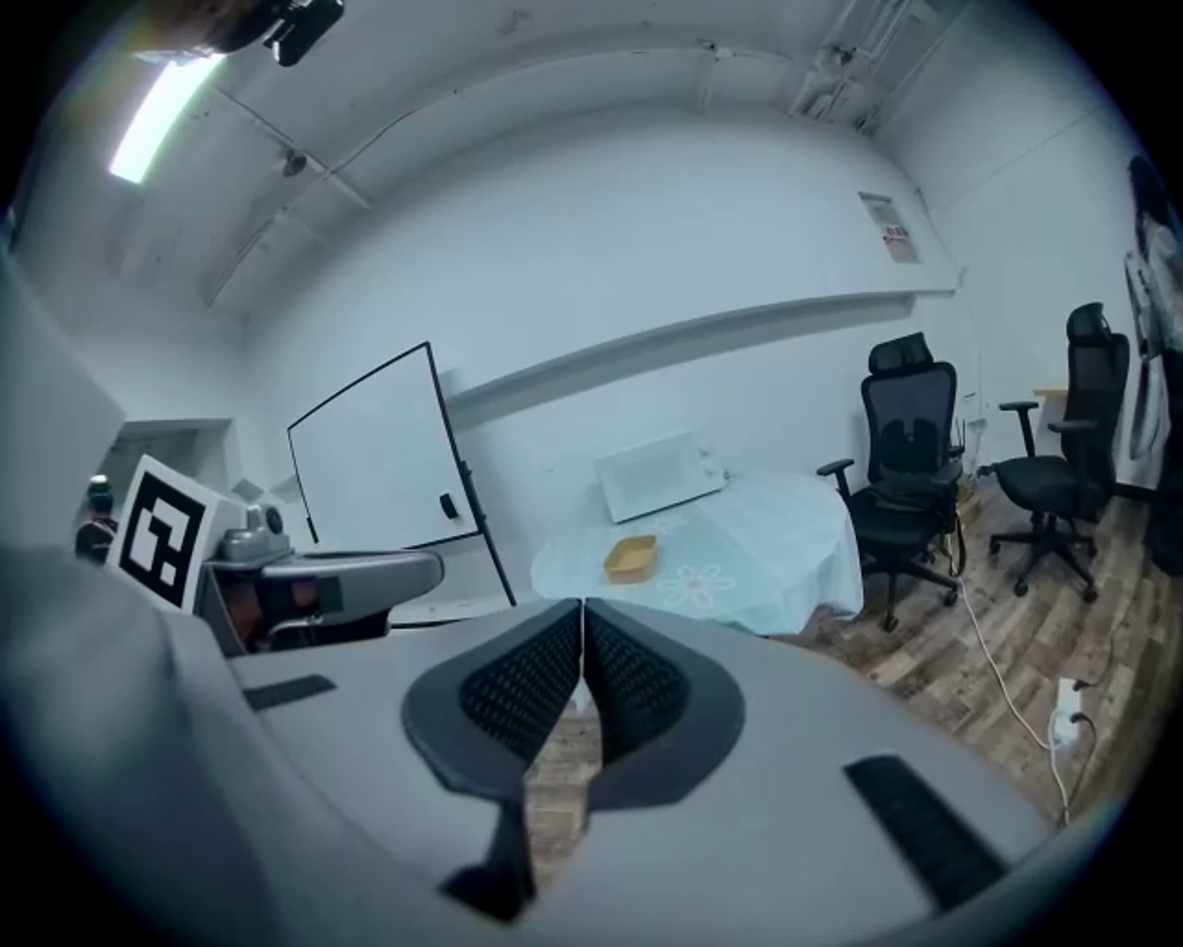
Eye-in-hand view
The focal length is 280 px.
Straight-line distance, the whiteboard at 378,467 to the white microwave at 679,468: 137.1 cm.
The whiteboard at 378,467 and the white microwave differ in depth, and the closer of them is the white microwave.
